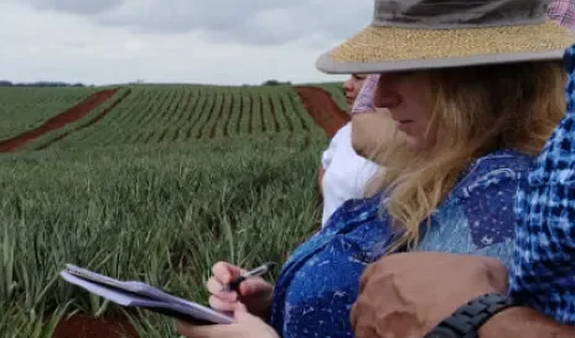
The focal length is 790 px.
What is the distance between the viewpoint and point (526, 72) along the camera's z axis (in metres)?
1.24

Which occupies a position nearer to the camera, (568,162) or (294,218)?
(568,162)

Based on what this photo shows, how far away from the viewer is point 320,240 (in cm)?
137

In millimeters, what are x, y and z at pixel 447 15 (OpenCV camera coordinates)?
(227, -220, 1170)

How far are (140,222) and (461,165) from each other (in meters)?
3.36

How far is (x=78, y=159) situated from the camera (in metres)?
14.7

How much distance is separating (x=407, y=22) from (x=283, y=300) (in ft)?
1.79

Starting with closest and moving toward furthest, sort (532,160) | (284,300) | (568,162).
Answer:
(568,162), (532,160), (284,300)

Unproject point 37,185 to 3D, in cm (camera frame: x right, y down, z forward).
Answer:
(-214, 14, 664)

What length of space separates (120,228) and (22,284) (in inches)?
37.2

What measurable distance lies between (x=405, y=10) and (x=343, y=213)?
39 cm

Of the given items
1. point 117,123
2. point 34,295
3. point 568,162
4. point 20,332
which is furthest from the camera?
point 117,123

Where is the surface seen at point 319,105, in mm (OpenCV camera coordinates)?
(1961, -4000, 50861)

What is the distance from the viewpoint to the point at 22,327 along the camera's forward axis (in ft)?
8.35

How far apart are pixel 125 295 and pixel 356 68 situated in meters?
0.52

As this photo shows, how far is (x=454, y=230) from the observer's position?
1193 millimetres

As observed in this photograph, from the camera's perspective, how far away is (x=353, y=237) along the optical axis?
1.33m

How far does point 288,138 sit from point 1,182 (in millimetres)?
16674

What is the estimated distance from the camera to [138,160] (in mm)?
10818

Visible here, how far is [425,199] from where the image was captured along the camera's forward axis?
1.22 metres

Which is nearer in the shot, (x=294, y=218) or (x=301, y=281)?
(x=301, y=281)

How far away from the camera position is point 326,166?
275 centimetres

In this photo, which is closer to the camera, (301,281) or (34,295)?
(301,281)
